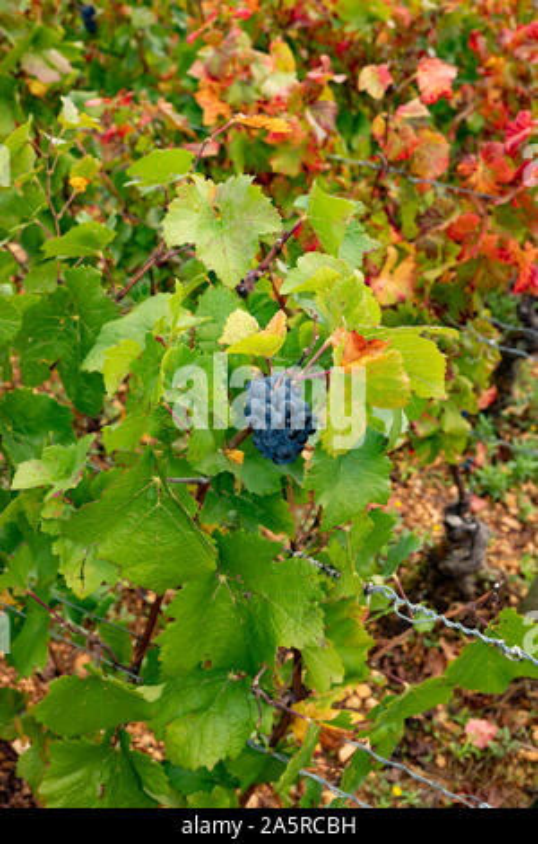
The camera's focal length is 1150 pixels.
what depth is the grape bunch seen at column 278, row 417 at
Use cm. approx. 104.8 centimetres
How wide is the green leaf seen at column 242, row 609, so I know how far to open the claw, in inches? approx. 5.5 inches
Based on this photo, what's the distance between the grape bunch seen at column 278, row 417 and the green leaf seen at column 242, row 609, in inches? approx. 10.0 inches
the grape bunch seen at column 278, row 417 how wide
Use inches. approx. 3.1 inches
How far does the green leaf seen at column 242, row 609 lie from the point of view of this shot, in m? approx. 1.200 metres
